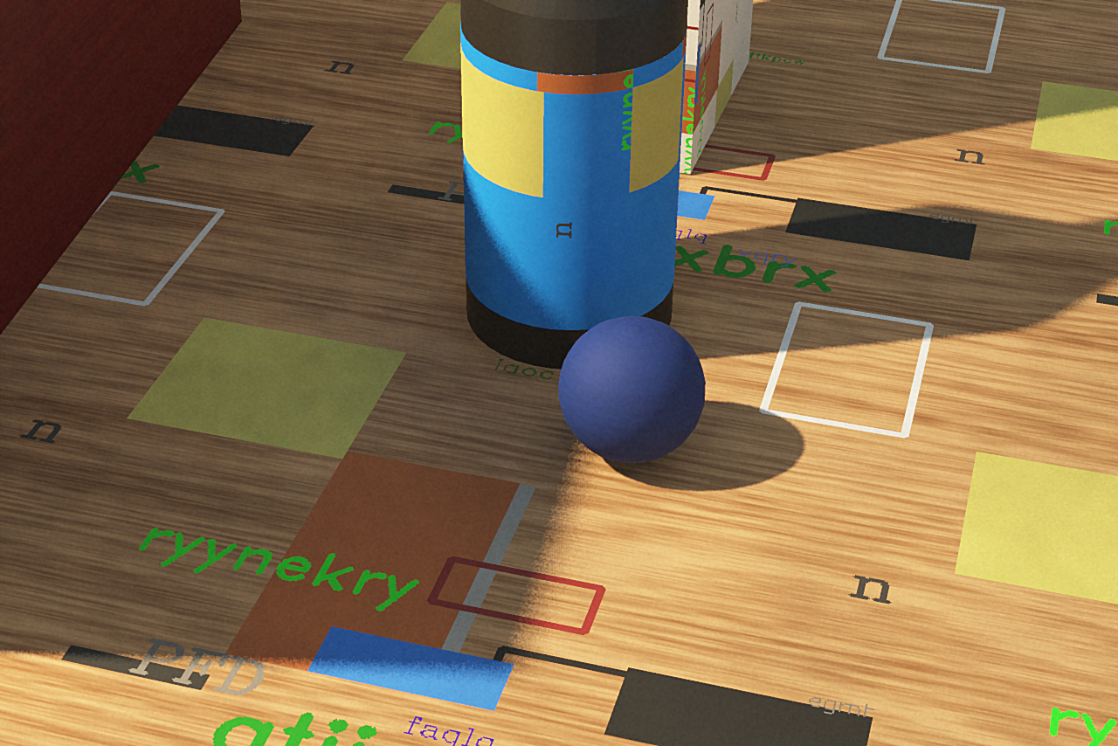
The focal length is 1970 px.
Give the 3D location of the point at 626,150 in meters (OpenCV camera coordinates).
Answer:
(0.020, -0.065, 0.576)

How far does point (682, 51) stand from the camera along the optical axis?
0.578m

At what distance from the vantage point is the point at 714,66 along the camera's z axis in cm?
72.2

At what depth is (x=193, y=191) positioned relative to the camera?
2.309 feet

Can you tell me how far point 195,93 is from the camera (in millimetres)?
764

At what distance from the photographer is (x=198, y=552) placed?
54.5cm

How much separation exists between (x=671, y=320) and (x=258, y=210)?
15.7 centimetres

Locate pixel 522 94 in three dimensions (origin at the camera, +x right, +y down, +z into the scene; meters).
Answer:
(-0.010, -0.080, 0.565)

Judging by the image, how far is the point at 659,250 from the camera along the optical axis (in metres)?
0.608

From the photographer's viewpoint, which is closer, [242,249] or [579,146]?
[579,146]

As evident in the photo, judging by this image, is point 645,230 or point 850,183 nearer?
point 645,230

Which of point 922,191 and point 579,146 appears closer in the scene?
point 579,146

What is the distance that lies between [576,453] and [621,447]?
0.027m

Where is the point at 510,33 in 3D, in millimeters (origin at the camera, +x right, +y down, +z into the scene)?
(-14, -96, 556)

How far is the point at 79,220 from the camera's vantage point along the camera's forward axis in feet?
2.230

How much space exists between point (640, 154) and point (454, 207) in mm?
132

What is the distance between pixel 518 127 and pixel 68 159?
179 millimetres

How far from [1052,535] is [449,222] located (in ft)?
0.798

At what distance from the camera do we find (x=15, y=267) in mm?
634

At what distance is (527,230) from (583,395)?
62 mm

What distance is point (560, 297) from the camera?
602 millimetres
